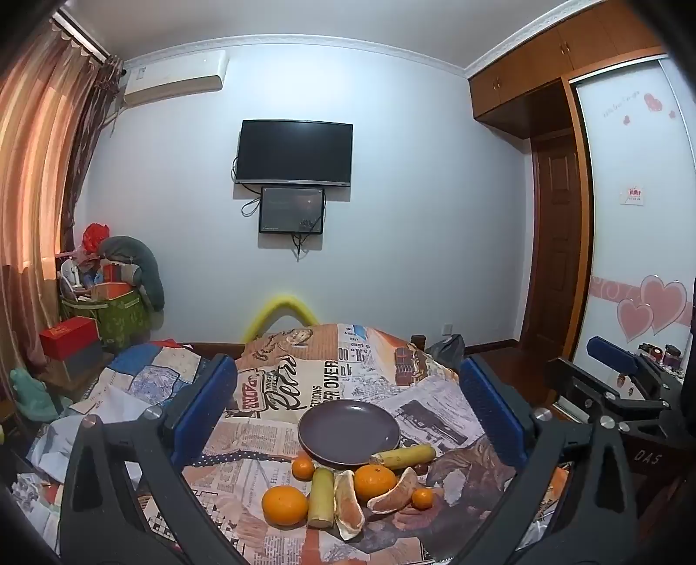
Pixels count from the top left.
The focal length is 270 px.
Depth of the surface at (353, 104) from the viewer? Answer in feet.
5.2 ft
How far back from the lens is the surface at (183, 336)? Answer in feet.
5.2 ft
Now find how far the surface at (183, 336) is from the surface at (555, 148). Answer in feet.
10.8 ft
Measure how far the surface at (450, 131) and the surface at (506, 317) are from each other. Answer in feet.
5.7 ft
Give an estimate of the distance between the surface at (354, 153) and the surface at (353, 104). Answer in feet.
1.3 ft
